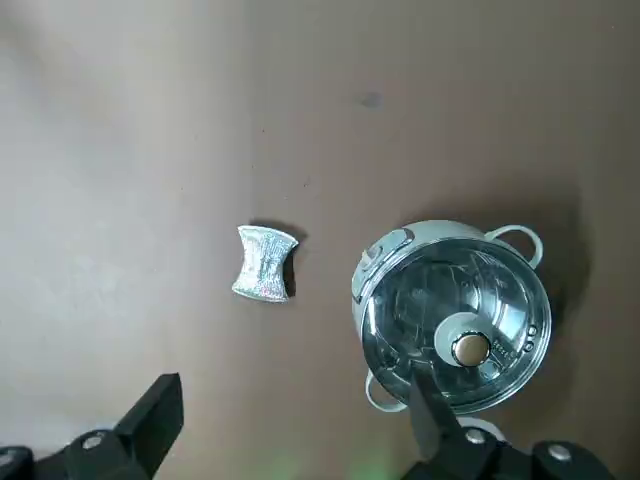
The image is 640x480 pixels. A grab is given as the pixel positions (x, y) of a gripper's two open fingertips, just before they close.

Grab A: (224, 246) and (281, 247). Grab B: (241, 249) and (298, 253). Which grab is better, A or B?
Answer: B

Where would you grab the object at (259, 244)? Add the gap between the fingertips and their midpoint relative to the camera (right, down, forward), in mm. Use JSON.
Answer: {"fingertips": [[237, 259], [290, 267]], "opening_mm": 86, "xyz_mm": [-90, 35, 611]}

